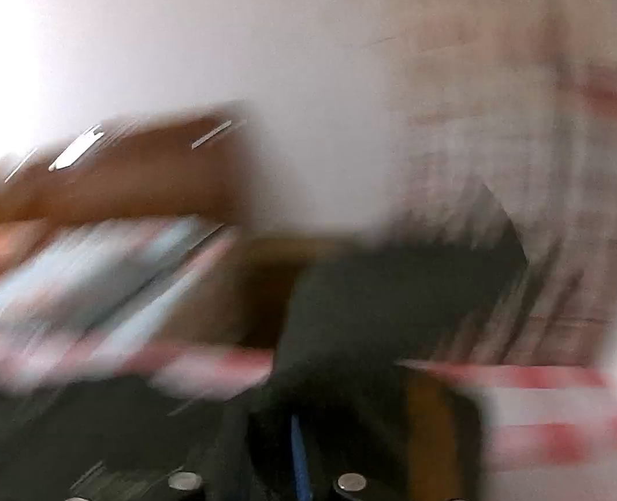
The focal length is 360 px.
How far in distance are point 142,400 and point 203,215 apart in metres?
1.445

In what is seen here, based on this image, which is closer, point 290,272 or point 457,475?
point 457,475

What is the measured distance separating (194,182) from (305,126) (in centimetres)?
58.4

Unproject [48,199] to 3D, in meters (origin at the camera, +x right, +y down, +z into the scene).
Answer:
(-1.536, -0.391, 1.732)

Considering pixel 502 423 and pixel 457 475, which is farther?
pixel 502 423

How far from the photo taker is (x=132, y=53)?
155.1 centimetres

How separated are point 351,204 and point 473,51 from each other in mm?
1080

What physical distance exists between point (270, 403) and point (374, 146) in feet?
5.231

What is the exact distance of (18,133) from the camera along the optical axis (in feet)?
5.731

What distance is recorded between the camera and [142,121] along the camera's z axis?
5.375ft

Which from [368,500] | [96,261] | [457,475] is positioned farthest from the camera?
[96,261]

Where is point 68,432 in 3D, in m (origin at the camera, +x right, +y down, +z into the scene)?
(-0.219, 0.158, 0.239)

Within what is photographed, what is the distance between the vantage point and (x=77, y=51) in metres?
1.551

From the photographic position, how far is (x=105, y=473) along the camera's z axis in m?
0.205

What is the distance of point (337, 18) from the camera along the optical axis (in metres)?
1.408

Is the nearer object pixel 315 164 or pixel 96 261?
pixel 96 261

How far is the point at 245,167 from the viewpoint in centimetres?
169.6

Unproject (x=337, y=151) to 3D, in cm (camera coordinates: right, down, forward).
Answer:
(13.8, -46.2, 161.3)

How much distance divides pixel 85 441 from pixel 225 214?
1.473 meters

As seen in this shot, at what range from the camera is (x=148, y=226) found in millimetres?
1381

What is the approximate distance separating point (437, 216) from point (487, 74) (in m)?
0.551

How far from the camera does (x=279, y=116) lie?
159.6 cm

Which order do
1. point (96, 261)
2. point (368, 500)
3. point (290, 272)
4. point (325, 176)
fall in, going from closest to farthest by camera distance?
1. point (368, 500)
2. point (96, 261)
3. point (290, 272)
4. point (325, 176)
